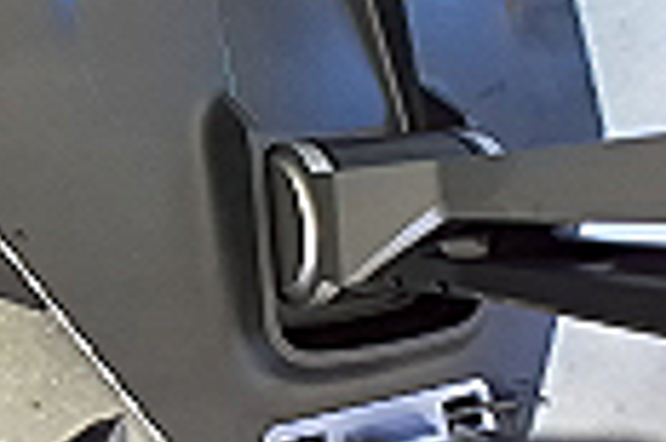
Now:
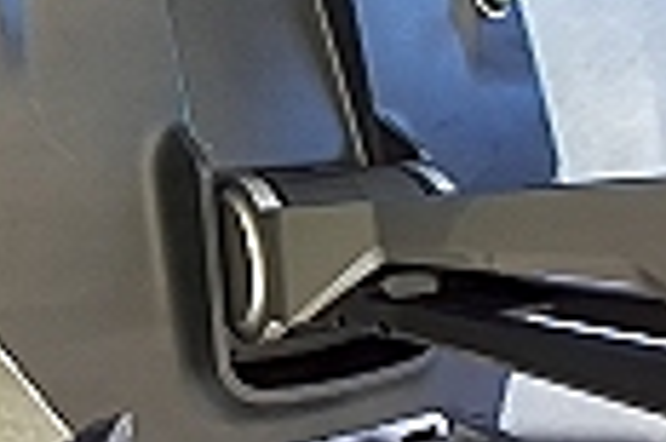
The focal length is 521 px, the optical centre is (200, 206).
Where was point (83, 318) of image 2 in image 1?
[136, 280]
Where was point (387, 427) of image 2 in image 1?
[429, 393]
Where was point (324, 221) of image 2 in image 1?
[384, 180]
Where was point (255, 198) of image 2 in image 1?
[307, 161]
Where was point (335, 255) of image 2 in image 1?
[396, 214]
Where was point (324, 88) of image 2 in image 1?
[367, 56]
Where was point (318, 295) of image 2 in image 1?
[376, 253]
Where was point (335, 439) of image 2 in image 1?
[378, 403]
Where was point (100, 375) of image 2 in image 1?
[153, 336]
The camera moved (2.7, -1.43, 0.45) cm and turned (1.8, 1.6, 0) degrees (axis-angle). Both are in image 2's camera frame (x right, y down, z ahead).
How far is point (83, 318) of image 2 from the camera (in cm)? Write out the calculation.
In image 1: (136, 280)
Lens distortion: small
Corrected for the turn = (136, 280) rotated by (-1.8, -1.6, 0) degrees = (121, 297)
Disparity in x = 121 - 83 = 38 px
Pixels from centre = 121 - 200 = -79 px
Depth = (focal length · move right - pixels from centre · move ahead) / disparity = (521 · 2.7 - (-79) · 0.45) / 38 = (1406.7 - (-35.55)) / 38 = 1442.25 / 38 = 38.0 cm
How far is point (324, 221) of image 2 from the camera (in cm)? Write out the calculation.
In image 1: (384, 180)
Lens distortion: small
Corrected for the turn = (384, 180) rotated by (-1.8, -1.6, 0) degrees = (368, 197)
Disparity in x = 368 - 324 = 44 px
Pixels from centre = 368 - 200 = 168 px
Depth = (focal length · move right - pixels from centre · move ahead) / disparity = (521 · 2.7 - 168 · 0.45) / 44 = (1406.7 - 75.6) / 44 = 1331.1 / 44 = 30.3 cm
